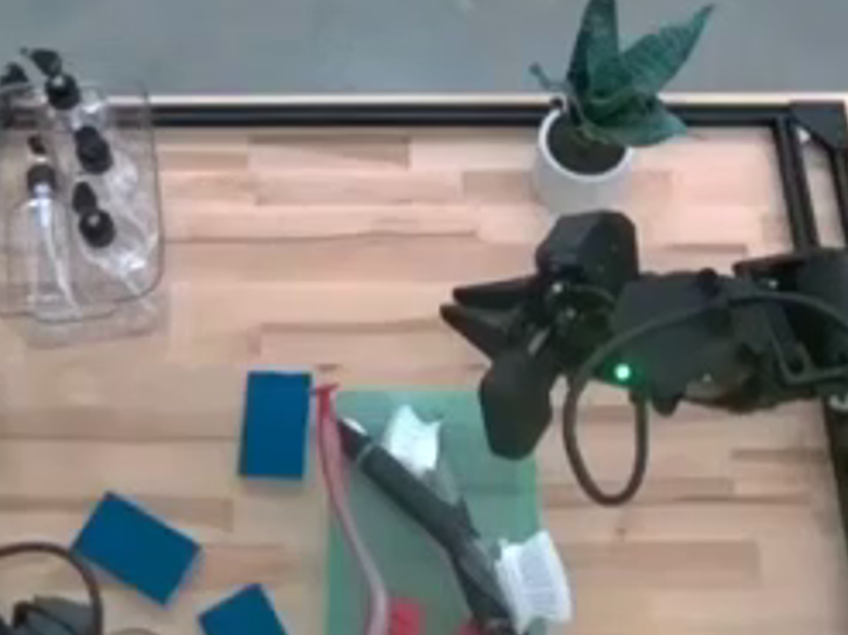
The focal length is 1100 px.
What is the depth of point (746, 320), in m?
0.56
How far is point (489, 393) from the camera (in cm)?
62.8
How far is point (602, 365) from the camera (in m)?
0.66
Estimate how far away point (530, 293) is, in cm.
71.6
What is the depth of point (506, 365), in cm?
63.7
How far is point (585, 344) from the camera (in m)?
0.66
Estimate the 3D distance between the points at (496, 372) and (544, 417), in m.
0.05
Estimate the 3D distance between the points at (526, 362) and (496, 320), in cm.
6.3
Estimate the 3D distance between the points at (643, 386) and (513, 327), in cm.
8.5
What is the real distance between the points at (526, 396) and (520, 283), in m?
0.12
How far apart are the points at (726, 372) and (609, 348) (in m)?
0.10
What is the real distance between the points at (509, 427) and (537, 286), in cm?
11.3
